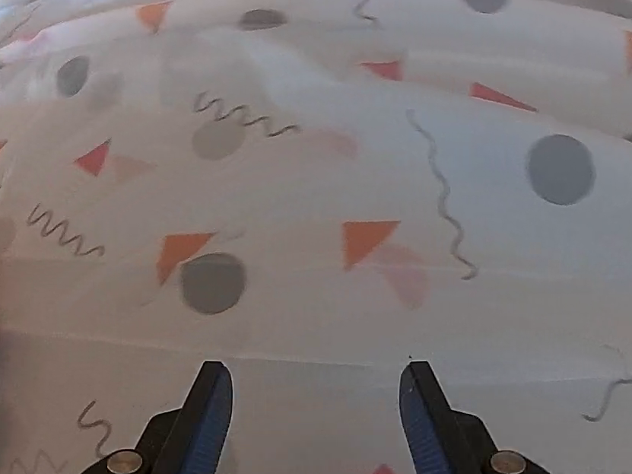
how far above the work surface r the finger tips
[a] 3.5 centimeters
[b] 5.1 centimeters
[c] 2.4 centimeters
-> [b] 5.1 centimeters
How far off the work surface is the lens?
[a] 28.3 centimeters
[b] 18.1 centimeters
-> [b] 18.1 centimeters
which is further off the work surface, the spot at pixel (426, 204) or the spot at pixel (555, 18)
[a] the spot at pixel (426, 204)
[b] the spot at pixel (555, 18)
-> [b] the spot at pixel (555, 18)
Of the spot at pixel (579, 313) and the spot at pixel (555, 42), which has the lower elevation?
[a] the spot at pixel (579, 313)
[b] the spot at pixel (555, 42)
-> [a] the spot at pixel (579, 313)
